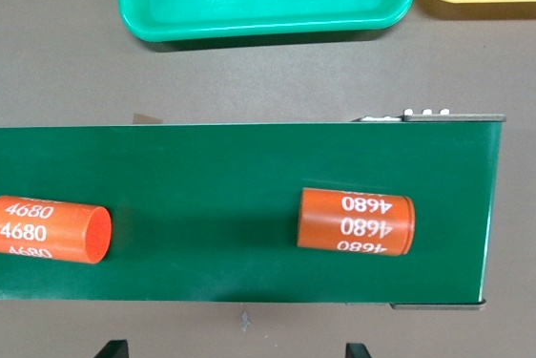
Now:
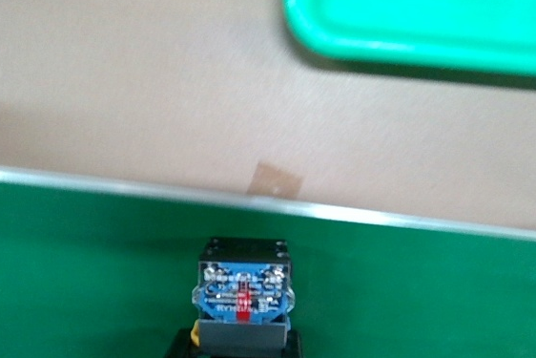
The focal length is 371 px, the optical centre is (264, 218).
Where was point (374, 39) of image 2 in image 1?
[175, 32]
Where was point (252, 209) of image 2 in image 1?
[98, 131]
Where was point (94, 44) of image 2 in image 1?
[27, 60]
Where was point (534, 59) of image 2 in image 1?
[269, 28]
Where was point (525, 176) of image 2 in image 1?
[299, 101]
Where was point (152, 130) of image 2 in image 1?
[68, 107]
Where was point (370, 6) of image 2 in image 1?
[178, 12]
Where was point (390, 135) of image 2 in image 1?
[208, 88]
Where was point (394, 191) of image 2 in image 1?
[218, 123]
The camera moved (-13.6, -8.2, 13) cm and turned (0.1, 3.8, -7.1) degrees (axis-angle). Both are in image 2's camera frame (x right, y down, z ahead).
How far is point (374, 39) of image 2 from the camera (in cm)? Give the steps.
Same point in image 1: (175, 32)
Lens distortion: small
With the camera's turn undone = (175, 32) rotated by (-0.1, -3.8, 7.1) degrees = (173, 19)
Disparity in x = 173 - 374 = -201 px
Pixels from centre = 173 - 264 = -91 px
Depth = (focal length × move right - pixels from centre × move ahead) / disparity = (371 × (-13.6) - (-91) × 13) / (-201) = (-5045.6 - (-1183)) / (-201) = -3862.6 / (-201) = 19.2 cm
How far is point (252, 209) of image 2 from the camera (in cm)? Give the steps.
Same point in image 1: (98, 131)
Lens distortion: small
With the camera's turn undone = (98, 131) rotated by (-0.1, -3.8, 7.1) degrees = (80, 107)
Disparity in x = 80 - 252 = -172 px
Pixels from centre = 80 - 264 = -184 px
Depth = (focal length × move right - pixels from centre × move ahead) / disparity = (371 × (-13.6) - (-184) × 13) / (-172) = (-5045.6 - (-2392)) / (-172) = -2653.6 / (-172) = 15.4 cm
